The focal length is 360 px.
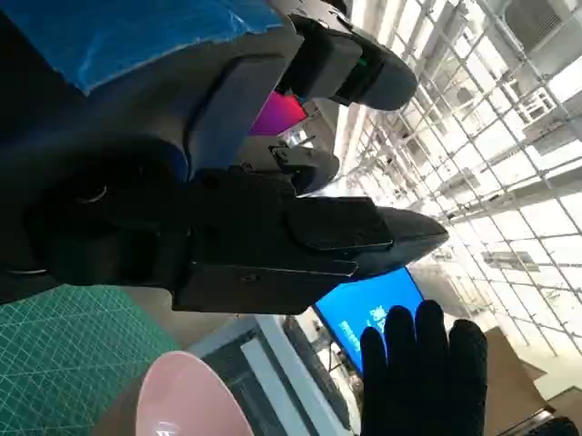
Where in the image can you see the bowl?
(185,400)

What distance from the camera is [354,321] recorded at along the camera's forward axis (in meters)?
1.23

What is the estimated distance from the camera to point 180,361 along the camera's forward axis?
0.33 meters

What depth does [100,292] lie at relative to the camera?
1.364 feet
